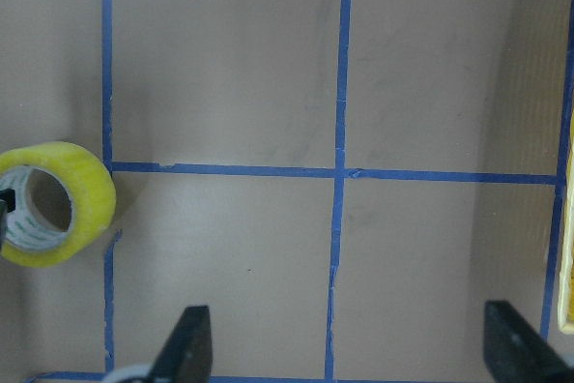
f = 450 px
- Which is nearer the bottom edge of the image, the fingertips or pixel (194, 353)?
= pixel (194, 353)
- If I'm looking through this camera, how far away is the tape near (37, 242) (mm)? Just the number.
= 418
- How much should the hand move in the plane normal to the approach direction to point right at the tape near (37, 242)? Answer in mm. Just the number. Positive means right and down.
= [-270, 53]
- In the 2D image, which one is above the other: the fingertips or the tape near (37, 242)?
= the tape near (37, 242)
